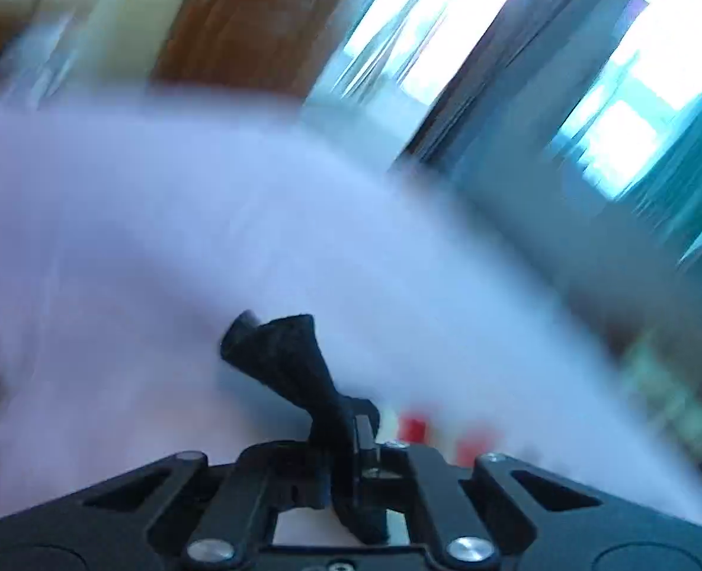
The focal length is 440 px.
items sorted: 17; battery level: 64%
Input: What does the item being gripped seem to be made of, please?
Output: Soft fabric, it seems.
Input: I'd like to know the distance between the point at (69, 341) and the spot at (235, 0). Use a full sentence.
Output: Measured point to point, the point at (69, 341) and the spot at (235, 0) are 1.78 m apart.
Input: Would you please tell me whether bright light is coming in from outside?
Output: Yes, it is.
Input: For this image, determine the depth of the point at (336, 31). Use a full sentence.
Output: The z-distance from the camera to the point at (336, 31) is 1.90 m.
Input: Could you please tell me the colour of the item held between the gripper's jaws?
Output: The item held between the jaws is black.
Input: Please report the distance between the lens and the point at (442, 101). Use a full sentence.
Output: In this image, the depth of the point at (442, 101) is roughly 1.58 m.
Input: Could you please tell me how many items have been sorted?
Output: So far, 17 items have been sorted.
Input: What's the distance to the spot at (235, 0) from the camera position? Use a full sentence.
Output: The spot at (235, 0) is at a depth of 1.44 m.
